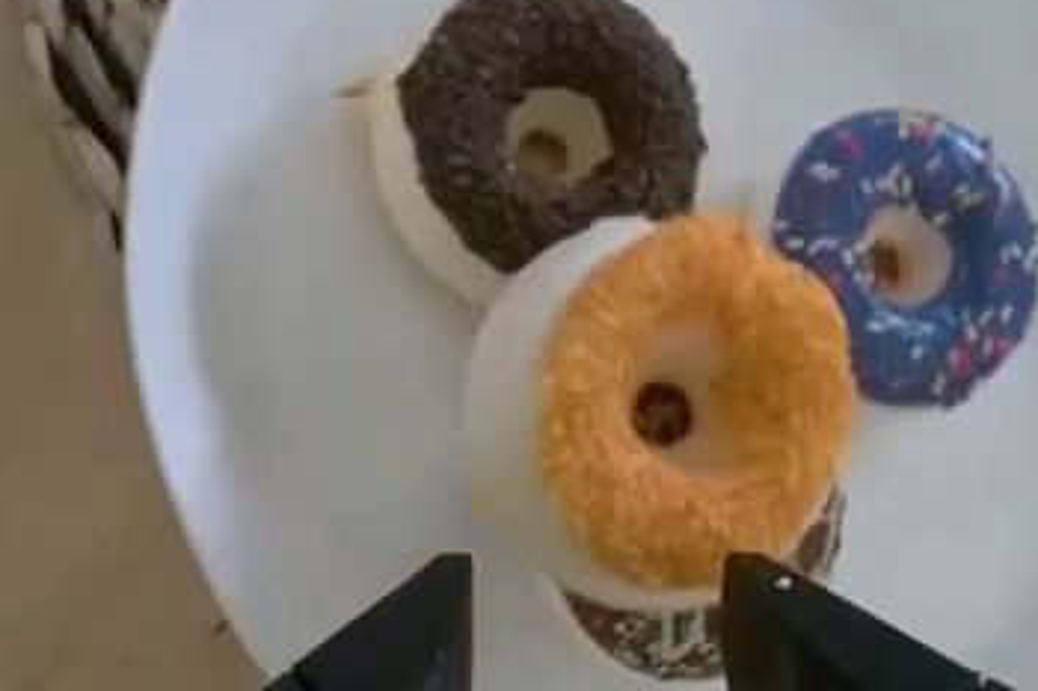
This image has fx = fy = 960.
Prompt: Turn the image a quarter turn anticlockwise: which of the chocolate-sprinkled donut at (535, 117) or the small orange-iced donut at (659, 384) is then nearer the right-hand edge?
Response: The small orange-iced donut.

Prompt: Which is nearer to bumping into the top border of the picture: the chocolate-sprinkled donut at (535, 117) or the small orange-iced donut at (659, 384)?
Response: The chocolate-sprinkled donut.

